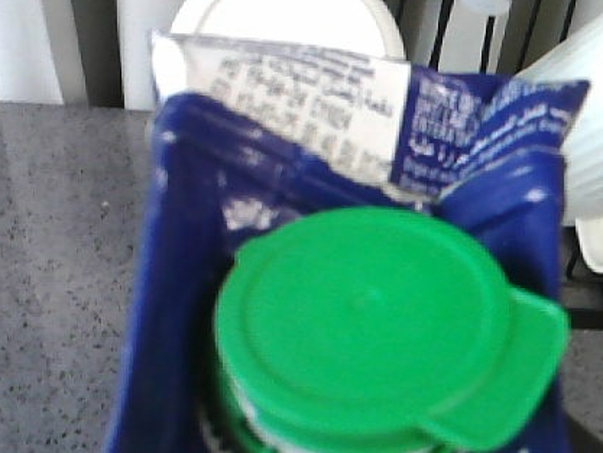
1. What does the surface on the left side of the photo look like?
It is a grey, speckled surface that looks like a stone countertop.
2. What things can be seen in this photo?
There is a round green lid, a dark blue package with printed text, and some white items behind it on a grey speckled surface.
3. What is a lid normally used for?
It is used to close a container and keep what's inside from spilling.
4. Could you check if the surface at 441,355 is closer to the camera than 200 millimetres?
yes
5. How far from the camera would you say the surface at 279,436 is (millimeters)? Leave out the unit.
70
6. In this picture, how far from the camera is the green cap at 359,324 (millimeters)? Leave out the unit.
72
